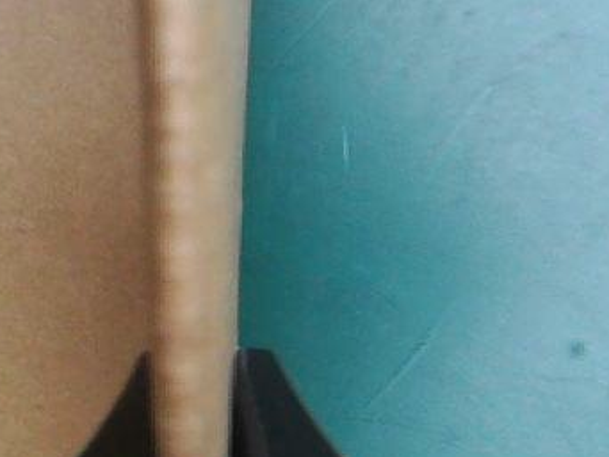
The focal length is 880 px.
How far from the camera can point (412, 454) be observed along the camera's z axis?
0.770 feet

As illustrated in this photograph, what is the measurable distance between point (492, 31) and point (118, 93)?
9.8 centimetres

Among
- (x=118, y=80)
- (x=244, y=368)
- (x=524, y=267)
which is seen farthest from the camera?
(x=524, y=267)

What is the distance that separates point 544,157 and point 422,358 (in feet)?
0.191

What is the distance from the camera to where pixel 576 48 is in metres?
0.216

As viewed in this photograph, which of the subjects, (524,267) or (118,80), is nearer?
(118,80)

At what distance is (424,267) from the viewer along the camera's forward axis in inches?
8.98

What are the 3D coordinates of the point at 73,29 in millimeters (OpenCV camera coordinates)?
(-43, -38, 161)

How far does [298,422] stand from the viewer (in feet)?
0.329

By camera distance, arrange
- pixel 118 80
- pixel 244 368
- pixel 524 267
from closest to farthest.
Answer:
1. pixel 244 368
2. pixel 118 80
3. pixel 524 267

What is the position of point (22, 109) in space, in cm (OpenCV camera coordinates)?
(-5.5, -2.3, 16.6)

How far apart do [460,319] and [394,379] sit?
2.3 centimetres

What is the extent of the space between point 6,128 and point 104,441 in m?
0.094

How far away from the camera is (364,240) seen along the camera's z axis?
0.228 m

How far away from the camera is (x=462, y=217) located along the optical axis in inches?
8.87

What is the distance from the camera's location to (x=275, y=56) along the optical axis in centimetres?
22.2

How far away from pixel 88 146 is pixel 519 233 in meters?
0.111

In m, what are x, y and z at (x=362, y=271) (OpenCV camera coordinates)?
(0.015, 0.011, 0.229)

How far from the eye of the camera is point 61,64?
16.3 cm

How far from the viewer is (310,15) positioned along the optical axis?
219 mm

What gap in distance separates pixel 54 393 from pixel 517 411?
0.116 metres

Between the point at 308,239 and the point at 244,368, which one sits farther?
the point at 308,239

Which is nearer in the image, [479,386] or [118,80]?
[118,80]
